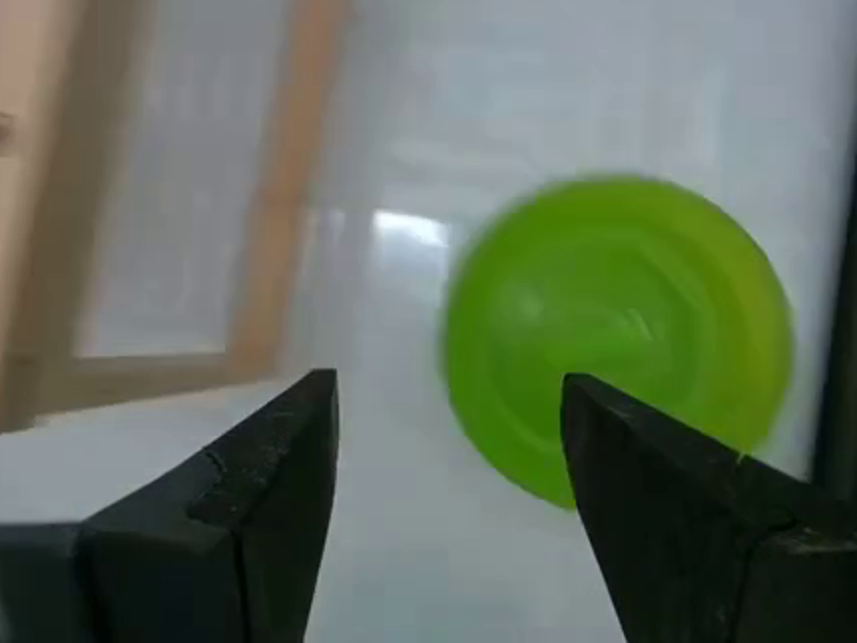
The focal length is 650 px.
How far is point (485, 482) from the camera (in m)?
0.272
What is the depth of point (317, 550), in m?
0.090
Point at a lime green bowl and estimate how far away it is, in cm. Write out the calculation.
Pixel: (620, 333)
Edge pixels: (448, 382), (778, 281)
Span in the image = sqrt((778 - 448)**2 + (382 - 281)**2) = 345 px
Real span ~ 13.7 cm
Depth = focal length * real span / span in the image = 650 * 13.7 / 345 = 25.8 cm
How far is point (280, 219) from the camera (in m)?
0.298
